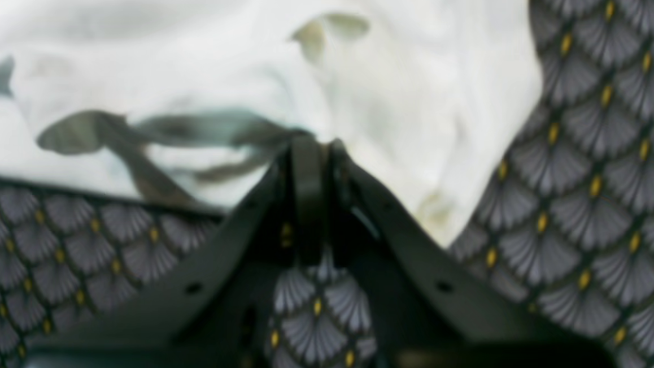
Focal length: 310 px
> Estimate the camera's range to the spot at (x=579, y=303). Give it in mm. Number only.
140
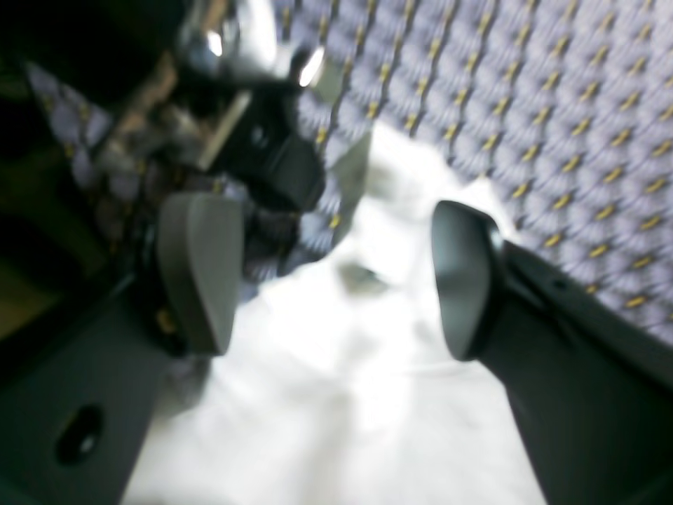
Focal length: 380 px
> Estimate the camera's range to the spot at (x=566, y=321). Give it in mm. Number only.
66
